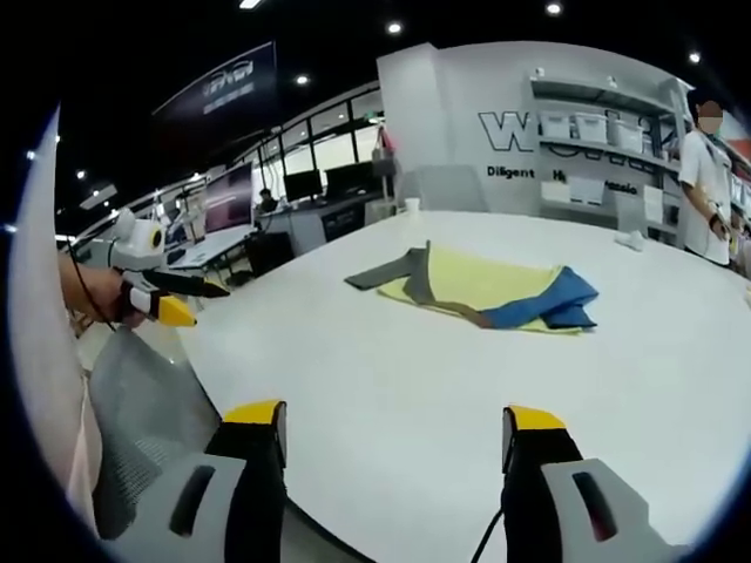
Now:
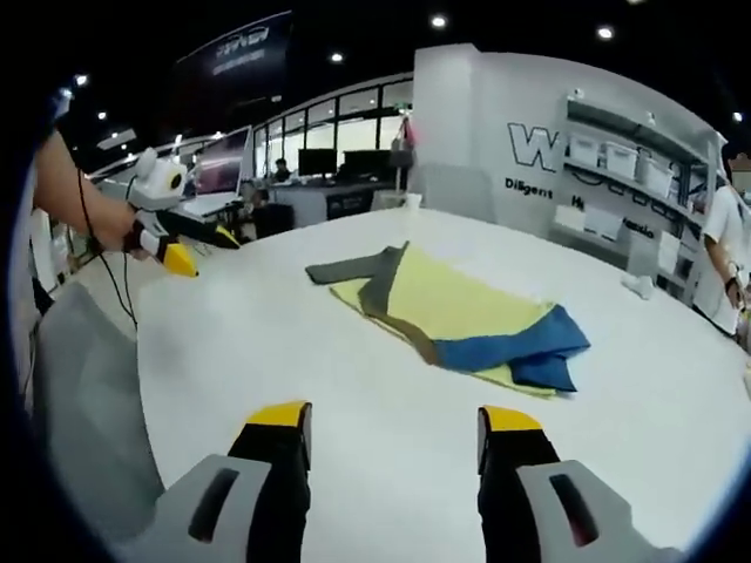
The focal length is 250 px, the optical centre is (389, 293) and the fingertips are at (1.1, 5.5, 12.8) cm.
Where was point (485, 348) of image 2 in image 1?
[520, 308]
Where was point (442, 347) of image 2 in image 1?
[488, 315]
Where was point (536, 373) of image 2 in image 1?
[563, 318]
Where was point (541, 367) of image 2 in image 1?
[565, 314]
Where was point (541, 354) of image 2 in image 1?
[563, 305]
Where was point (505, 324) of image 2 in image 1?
[529, 289]
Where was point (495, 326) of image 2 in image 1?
[522, 292]
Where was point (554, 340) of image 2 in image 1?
[570, 293]
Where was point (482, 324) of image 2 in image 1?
[512, 292]
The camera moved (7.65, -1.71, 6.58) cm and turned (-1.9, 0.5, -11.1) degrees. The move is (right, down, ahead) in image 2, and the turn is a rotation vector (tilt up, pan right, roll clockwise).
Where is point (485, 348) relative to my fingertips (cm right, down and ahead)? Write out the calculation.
Match in image 1: (520, 308)
Lens distortion: too large to triangulate
Depth: about 28.9 cm
Right of the camera: about 11.9 cm
Down from the camera: about 6.7 cm
Offset = (right, down, depth) - fingertips = (11.9, 6.7, 28.9) - (1.1, 5.5, 12.8) = (10.8, 1.2, 16.1) cm
Would closing now pinch that exact spot? no
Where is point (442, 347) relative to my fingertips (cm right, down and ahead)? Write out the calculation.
Match in image 1: (488, 315)
Lens distortion: too large to triangulate
Depth: about 29.6 cm
Right of the camera: about 6.5 cm
Down from the camera: about 6.6 cm
Offset = (right, down, depth) - fingertips = (6.5, 6.6, 29.6) - (1.1, 5.5, 12.8) = (5.4, 1.1, 16.8) cm
Would closing now pinch that exact spot? no
